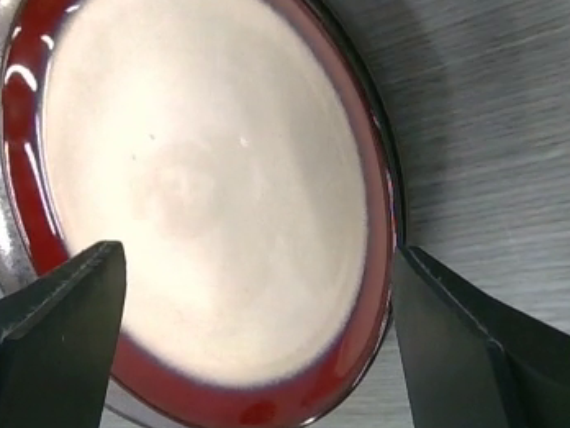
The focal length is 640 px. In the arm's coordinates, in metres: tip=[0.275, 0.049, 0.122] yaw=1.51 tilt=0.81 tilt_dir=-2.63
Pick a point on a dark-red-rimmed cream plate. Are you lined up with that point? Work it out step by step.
Dark-red-rimmed cream plate: at (171, 102)
Where the gripper would land, going straight down: (361, 196)
Gap right in the picture ≈ -0.086 m
Gap up in the picture ≈ 0.024 m
Picture right, in the arm's axes = (cos(yaw), sin(yaw)) = (cos(1.51), sin(1.51)) = (0.061, 0.998)
Picture up, in the arm's axes = (-sin(yaw), cos(yaw)) = (-0.998, 0.061)
Move = gap right * picture right + gap up * picture up = -0.086 * (0.061, 0.998) + 0.024 * (-0.998, 0.061) = (-0.029, -0.084) m
New position = tip + move = (0.275, 0.049) + (-0.029, -0.084) = (0.246, -0.035) m
Distance to move = sqrt((-0.029)^2 + (-0.084)^2) = 0.089 m
Lined up (within 0.02 m)? 0.089 >= 0.02, so no
